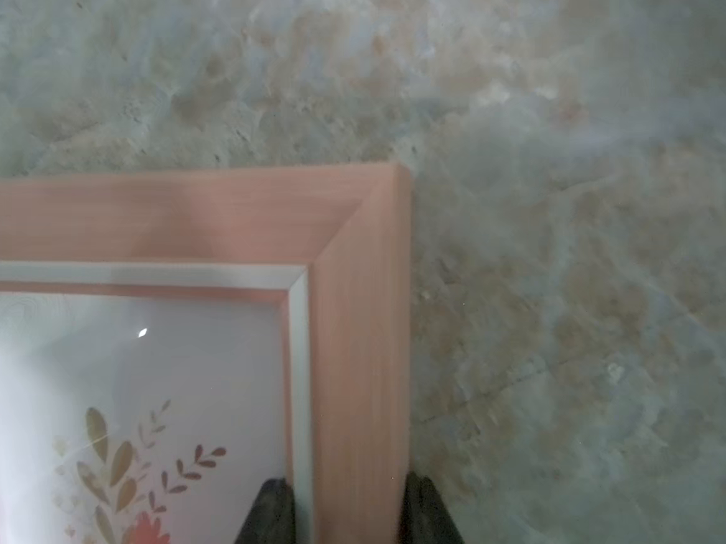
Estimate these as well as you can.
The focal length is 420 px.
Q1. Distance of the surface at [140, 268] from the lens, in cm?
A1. About 8.5 cm.

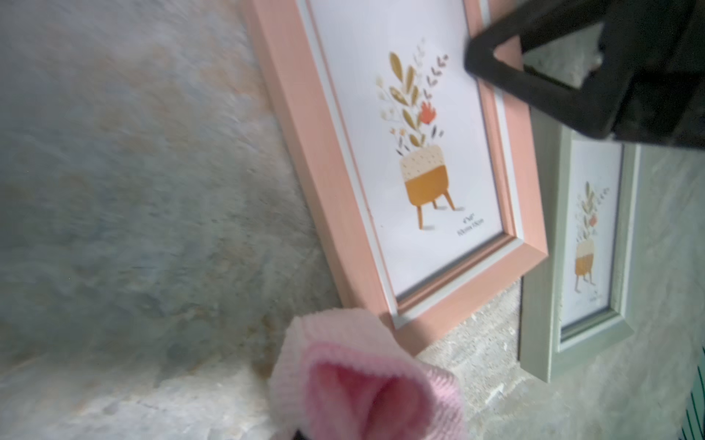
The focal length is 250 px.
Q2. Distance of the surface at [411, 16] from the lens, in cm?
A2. About 12.9 cm.

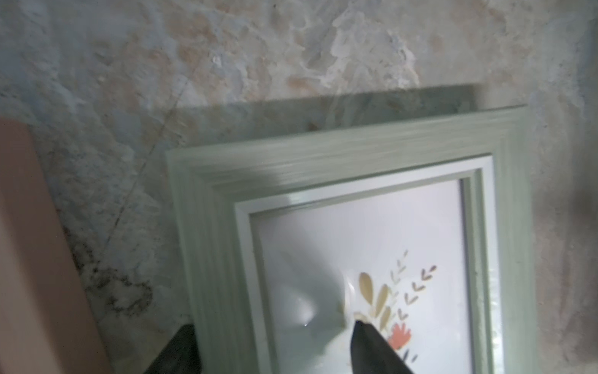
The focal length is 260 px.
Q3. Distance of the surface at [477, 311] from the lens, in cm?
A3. About 11.7 cm.

